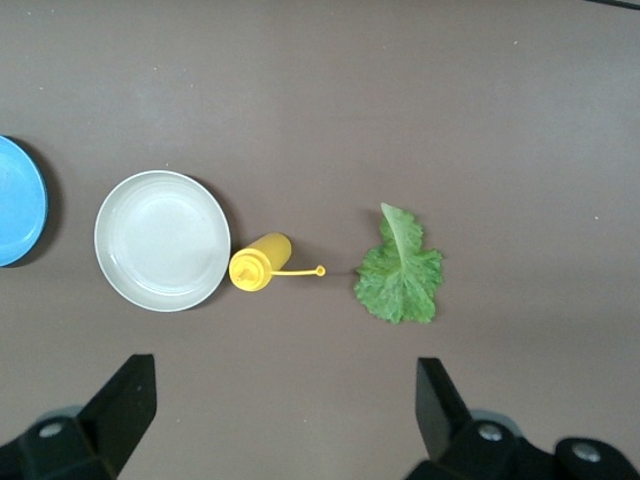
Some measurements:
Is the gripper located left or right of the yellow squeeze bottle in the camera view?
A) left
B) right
B
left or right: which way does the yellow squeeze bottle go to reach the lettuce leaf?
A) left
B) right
B
